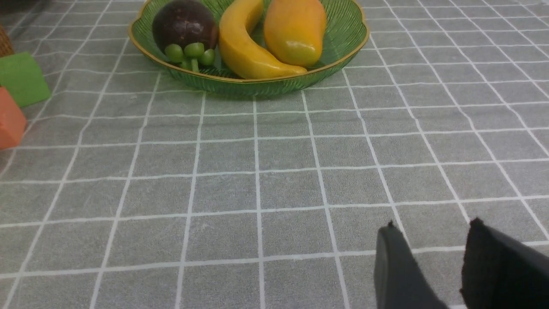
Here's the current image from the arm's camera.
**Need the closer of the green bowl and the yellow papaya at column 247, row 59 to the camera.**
the yellow papaya

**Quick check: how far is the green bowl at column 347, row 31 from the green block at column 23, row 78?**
0.320 metres

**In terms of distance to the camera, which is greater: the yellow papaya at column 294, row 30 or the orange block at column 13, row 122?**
the yellow papaya

